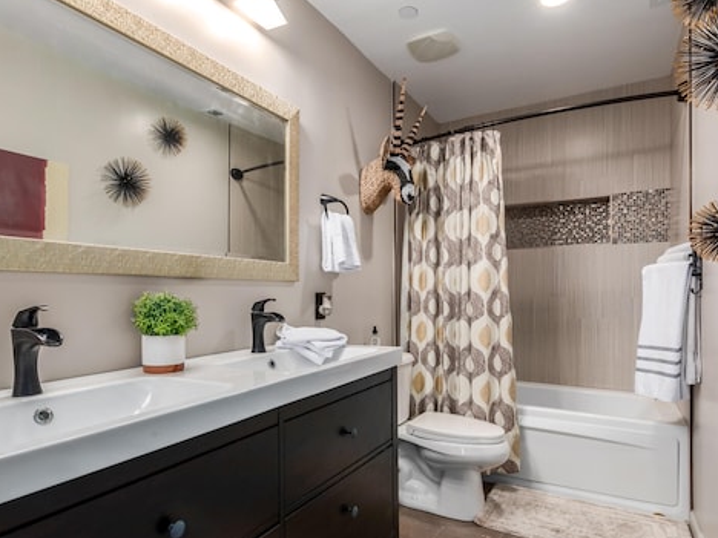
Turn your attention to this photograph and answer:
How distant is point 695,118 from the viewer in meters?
2.04

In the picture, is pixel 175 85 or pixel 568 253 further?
pixel 568 253

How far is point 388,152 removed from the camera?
2.43 metres

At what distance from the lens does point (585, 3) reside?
2.16 meters

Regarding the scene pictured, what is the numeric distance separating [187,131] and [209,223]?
318 mm

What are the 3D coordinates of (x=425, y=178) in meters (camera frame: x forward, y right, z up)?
(2.83, 0.41, 0.56)

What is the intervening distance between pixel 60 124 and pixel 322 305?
1234 mm

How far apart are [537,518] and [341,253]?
1647mm

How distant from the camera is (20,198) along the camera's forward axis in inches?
43.4

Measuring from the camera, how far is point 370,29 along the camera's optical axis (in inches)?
92.5

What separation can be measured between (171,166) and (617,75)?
275 cm

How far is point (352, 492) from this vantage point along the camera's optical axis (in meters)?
1.46

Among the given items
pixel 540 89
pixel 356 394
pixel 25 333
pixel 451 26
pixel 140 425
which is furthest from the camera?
pixel 540 89

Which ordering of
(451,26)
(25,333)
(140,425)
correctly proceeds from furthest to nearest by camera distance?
(451,26) > (25,333) > (140,425)

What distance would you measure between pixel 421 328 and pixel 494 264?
0.58 meters

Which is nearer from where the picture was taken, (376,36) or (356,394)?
(356,394)

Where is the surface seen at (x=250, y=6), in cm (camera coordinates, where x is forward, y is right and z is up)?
(174, -41, 99)

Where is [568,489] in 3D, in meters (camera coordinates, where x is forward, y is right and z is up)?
(2.43, 1.15, -1.22)

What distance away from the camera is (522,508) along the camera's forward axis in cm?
232

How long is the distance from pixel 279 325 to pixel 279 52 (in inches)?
46.5

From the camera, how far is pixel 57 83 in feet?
3.94

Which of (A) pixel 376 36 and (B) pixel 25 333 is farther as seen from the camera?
(A) pixel 376 36

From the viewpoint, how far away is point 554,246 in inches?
128
